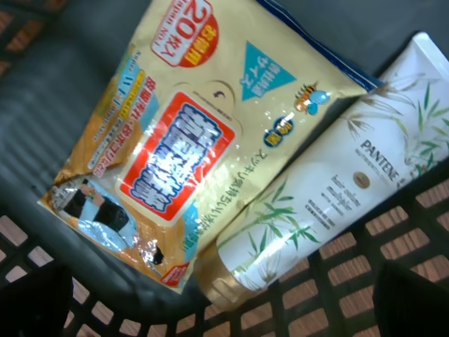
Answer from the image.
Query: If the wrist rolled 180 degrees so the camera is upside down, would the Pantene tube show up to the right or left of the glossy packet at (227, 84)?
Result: Left
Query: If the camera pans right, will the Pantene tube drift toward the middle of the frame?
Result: Yes
